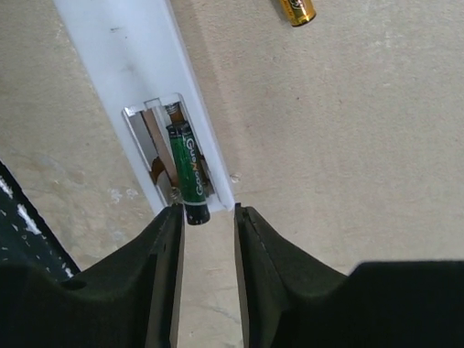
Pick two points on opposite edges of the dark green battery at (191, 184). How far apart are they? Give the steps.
True size ≈ 4.4 cm
Endpoints: (179, 121), (200, 224)
Apparent size = √((200 - 179)² + (224 - 121)²) = 105 px
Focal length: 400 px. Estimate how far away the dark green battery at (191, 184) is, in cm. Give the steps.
Distance = focal length · true size / apparent size = 400 · 4.4 / 105 = 16.8 cm
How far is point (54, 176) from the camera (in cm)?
18.4
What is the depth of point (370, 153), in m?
0.192
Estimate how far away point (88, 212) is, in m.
0.196
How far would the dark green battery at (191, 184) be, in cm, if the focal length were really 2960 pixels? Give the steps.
Distance = focal length · true size / apparent size = 2960 · 4.4 / 105 = 124.0 cm
